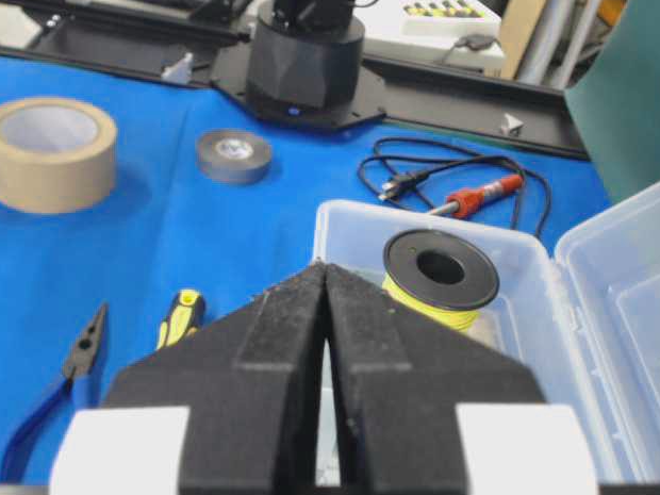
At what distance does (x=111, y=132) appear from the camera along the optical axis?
583 millimetres

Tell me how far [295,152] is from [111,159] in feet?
0.598

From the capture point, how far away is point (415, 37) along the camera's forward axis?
3.501 ft

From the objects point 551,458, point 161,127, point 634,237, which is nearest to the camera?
point 551,458

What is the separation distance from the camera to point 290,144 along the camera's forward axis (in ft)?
2.279

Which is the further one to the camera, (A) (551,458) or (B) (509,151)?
(B) (509,151)

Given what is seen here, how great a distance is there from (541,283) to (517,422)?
0.399 metres

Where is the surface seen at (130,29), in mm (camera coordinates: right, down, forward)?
(-250, -273, 867)

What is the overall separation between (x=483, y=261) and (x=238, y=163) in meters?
0.287

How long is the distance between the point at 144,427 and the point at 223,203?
0.526 metres

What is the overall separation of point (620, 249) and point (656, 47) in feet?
0.733

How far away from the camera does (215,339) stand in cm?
11.0

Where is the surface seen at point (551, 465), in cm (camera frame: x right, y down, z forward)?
(2.5, 2.5, 7.9)

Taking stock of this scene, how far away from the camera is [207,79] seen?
0.776m

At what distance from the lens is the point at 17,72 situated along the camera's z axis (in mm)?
737

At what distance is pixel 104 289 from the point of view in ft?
1.662

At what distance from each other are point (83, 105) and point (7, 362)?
0.249 m

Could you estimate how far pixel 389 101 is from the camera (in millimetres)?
803

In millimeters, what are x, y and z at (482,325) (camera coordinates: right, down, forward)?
(110, 56, 497)

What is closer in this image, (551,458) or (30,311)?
(551,458)

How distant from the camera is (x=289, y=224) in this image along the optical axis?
588 millimetres

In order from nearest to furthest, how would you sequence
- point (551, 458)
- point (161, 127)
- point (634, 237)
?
1. point (551, 458)
2. point (634, 237)
3. point (161, 127)

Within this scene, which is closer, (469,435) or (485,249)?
(469,435)
